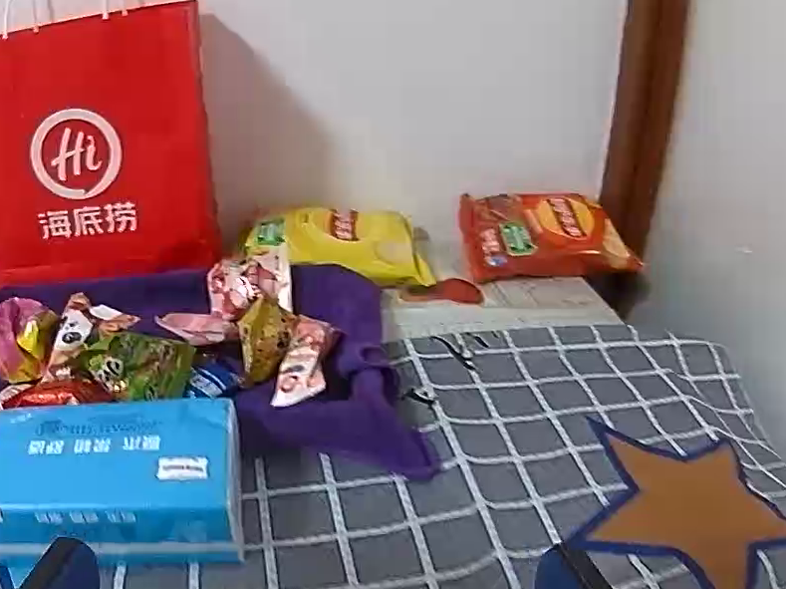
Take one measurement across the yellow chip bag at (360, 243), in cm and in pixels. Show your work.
Physical size: about 17.0 cm
Opposite edges: (259, 219), (427, 259)
Size in pixels = sqrt((427 - 259)^2 + (259 - 219)^2) = 173 px
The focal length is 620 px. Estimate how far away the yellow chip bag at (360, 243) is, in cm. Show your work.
Distance from the camera = focal length * physical size / size in pixels = 620 * 17.0 / 173 = 60.9 cm
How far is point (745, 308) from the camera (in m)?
0.494
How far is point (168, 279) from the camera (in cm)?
53.8
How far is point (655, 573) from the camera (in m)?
0.303
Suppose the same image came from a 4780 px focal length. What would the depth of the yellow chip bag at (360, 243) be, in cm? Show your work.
Distance from the camera = focal length * physical size / size in pixels = 4780 * 17.0 / 173 = 469.7 cm
